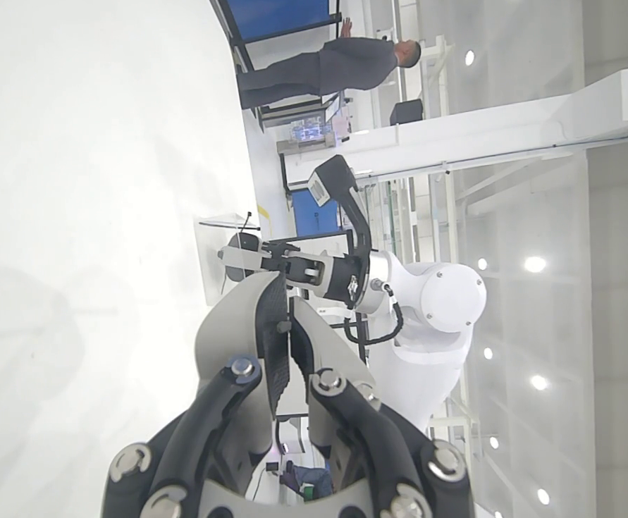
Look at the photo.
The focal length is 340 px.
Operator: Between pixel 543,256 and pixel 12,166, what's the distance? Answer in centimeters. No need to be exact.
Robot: Roughly 369 cm.
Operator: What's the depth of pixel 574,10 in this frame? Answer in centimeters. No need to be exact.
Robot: Estimated at 259 cm.
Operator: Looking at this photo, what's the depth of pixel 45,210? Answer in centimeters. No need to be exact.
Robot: I'd estimate 15 cm.
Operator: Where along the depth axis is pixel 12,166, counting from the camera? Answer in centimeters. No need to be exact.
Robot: It's about 14 cm away.
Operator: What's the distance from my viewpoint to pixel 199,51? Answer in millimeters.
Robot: 437 mm or so.
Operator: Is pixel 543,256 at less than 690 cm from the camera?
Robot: Yes
